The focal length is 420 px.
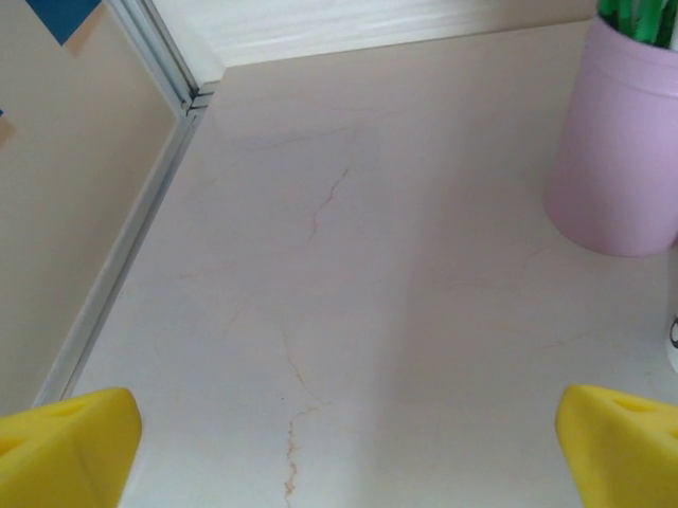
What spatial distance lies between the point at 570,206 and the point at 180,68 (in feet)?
1.756

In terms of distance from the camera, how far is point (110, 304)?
0.407 metres

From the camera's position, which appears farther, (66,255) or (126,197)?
(126,197)

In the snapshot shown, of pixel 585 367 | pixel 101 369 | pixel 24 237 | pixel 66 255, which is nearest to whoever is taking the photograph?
pixel 585 367

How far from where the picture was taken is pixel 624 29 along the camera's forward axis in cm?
21.3

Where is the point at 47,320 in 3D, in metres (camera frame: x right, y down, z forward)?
(-0.286, 0.065, 0.403)

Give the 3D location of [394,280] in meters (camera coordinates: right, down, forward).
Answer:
(0.044, 0.022, 0.337)

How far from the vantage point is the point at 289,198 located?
16.32 inches

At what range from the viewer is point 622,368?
264 millimetres

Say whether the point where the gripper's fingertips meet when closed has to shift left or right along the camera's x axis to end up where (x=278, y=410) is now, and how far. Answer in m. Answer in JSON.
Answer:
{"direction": "left", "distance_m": 0.046}

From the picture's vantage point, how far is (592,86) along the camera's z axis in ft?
0.790

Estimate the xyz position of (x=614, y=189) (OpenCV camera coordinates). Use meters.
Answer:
(0.180, -0.042, 0.269)

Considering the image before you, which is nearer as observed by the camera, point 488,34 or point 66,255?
point 66,255

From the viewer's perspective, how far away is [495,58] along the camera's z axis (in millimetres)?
474

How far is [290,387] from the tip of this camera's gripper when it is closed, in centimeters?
22.3

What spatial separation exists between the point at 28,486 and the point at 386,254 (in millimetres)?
304

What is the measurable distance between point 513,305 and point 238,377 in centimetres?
21.2

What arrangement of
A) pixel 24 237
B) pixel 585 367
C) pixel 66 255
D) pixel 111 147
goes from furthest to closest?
pixel 111 147, pixel 66 255, pixel 24 237, pixel 585 367

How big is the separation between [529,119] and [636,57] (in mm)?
206

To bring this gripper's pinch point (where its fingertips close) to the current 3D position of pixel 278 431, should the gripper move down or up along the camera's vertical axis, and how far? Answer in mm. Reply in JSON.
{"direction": "down", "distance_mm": 89}

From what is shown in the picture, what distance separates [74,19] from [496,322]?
52.2 cm

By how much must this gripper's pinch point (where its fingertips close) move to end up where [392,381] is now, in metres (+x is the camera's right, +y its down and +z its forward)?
(0.035, 0.055, 0.197)

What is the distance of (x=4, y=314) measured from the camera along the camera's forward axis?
36.5 cm

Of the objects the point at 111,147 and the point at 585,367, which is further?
the point at 111,147

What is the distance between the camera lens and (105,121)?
1.582 ft

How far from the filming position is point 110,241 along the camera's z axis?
483mm

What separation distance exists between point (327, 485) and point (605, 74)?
0.292 metres
